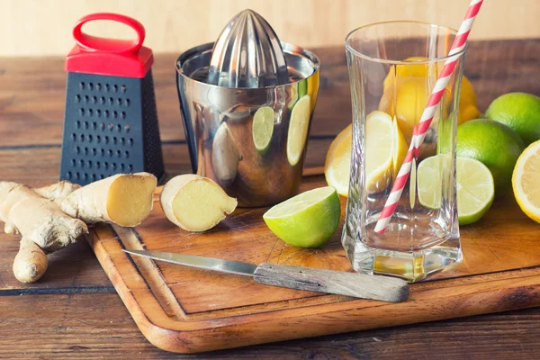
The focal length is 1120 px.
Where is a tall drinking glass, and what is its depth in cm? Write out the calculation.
Location: (385, 144)
Edge pixels: (400, 22), (403, 277)
Size in pixels = sqrt((403 - 400)**2 + (277 - 22)**2) = 255 px
Actual size ~ 16.8 cm
Distance = focal length * actual size / size in pixels = 1120 * 16.8 / 255 = 73.8 cm
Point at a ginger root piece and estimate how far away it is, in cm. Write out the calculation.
Location: (113, 200)
Edge pixels: (61, 208), (153, 193)
Size in pixels = sqrt((153 - 61)**2 + (208 - 193)**2) = 93 px
Actual size ~ 6.5 cm
Distance = focal length * actual size / size in pixels = 1120 * 6.5 / 93 = 78.3 cm
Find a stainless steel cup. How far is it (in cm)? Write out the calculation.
Location: (236, 129)
Edge pixels: (196, 48), (292, 195)
Size in pixels = sqrt((292 - 196)**2 + (195 - 48)**2) = 176 px
Actual size ~ 13.1 cm
Distance = focal length * actual size / size in pixels = 1120 * 13.1 / 176 = 83.4 cm
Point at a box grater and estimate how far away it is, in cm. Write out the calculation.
Location: (109, 106)
Edge pixels: (109, 14), (109, 175)
Size in pixels = 175 - 14 = 161 px
Actual size ~ 12.4 cm
Distance = focal length * actual size / size in pixels = 1120 * 12.4 / 161 = 86.3 cm
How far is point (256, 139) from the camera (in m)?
0.820
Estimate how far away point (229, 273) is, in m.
0.745
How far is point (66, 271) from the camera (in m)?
0.767
